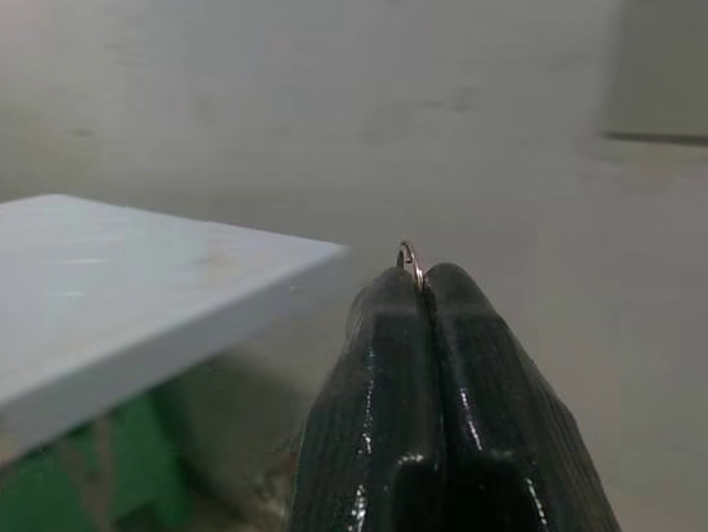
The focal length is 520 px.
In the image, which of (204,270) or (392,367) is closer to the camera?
(392,367)

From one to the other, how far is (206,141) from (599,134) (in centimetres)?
60.3

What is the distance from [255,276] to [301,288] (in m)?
0.056

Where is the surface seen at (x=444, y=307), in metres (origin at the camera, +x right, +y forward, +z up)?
(0.014, 0.077, -0.006)

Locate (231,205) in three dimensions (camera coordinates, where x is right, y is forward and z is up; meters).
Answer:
(-0.200, 0.856, 0.098)

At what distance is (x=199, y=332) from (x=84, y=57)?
744 millimetres

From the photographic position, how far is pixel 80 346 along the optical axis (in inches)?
15.91

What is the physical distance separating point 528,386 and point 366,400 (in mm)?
20

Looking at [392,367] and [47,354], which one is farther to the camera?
[47,354]

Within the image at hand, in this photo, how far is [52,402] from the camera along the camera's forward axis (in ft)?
1.215

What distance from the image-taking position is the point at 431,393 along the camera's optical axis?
64 millimetres

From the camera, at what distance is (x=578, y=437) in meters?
0.064

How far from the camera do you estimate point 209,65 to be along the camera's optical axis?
2.673 ft

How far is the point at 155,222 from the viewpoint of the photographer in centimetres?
78.1

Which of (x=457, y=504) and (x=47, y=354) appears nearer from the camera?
(x=457, y=504)

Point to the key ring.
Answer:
(408,256)

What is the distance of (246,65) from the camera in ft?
2.603

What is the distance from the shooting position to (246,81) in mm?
799
